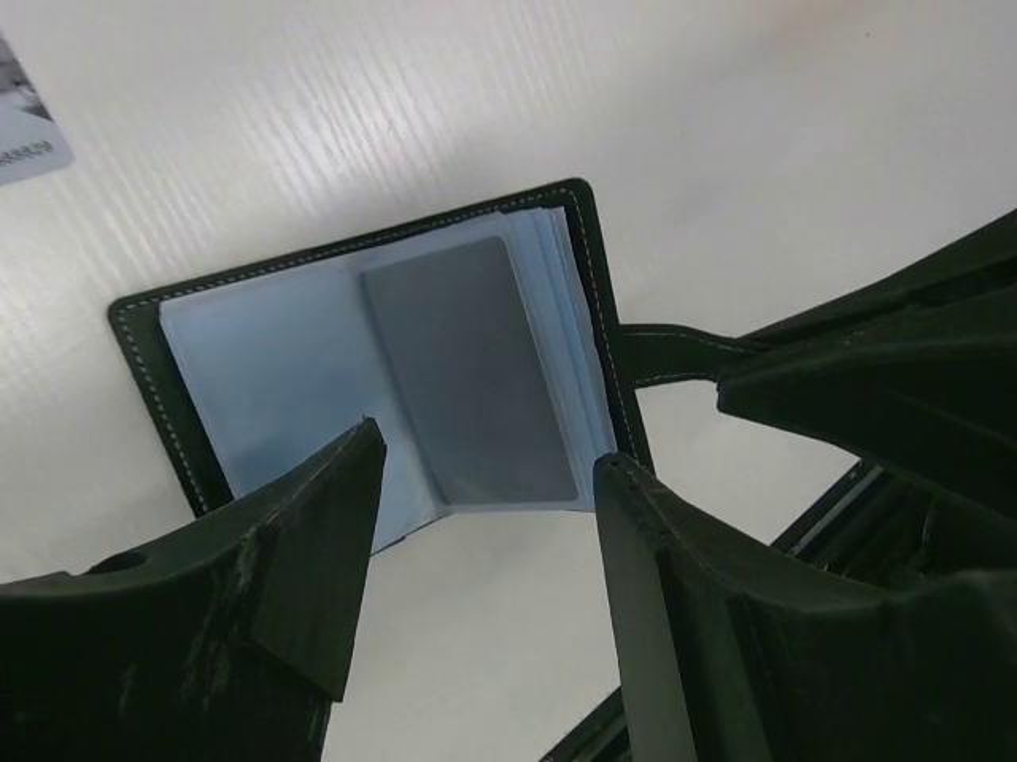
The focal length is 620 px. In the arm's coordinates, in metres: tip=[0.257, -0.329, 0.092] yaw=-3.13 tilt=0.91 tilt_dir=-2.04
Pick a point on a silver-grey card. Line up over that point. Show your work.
Silver-grey card: pixel (467, 372)
Spot straight below the gripper: (393, 429)
Error right in the image ≈ 0.015 m
Error up in the image ≈ 0.020 m
Image right, in the arm's axes = (cos(yaw), sin(yaw)) = (cos(-3.13), sin(-3.13)) = (-1.000, -0.012)
Image up, in the arm's axes = (-sin(yaw), cos(yaw)) = (0.012, -1.000)
Move = error right * image right + error up * image up = 0.015 * (-1.000, -0.012) + 0.020 * (0.012, -1.000) = (-0.015, -0.020) m
Goal = tip + move = (0.257, -0.329) + (-0.015, -0.020) = (0.242, -0.349) m
Length of the move = sqrt((-0.015)^2 + (-0.020)^2) = 0.025 m
Lined up to begin with (within 0.02 m)? 0.025 >= 0.02, so no
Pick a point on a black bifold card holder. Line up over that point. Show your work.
Black bifold card holder: pixel (270, 348)
Spot straight below the gripper: (393, 429)
Error right in the image ≈ -0.038 m
Error up in the image ≈ 0.027 m
Image right, in the arm's axes = (cos(yaw), sin(yaw)) = (cos(-3.13), sin(-3.13)) = (-1.000, -0.012)
Image up, in the arm's axes = (-sin(yaw), cos(yaw)) = (0.012, -1.000)
Move = error right * image right + error up * image up = -0.038 * (-1.000, -0.012) + 0.027 * (0.012, -1.000) = (0.038, -0.027) m
Goal = tip + move = (0.257, -0.329) + (0.038, -0.027) = (0.295, -0.356) m
Length of the move = sqrt(0.038^2 + (-0.027)^2) = 0.047 m
Lined up to begin with (within 0.02 m)? 0.047 >= 0.02, so no
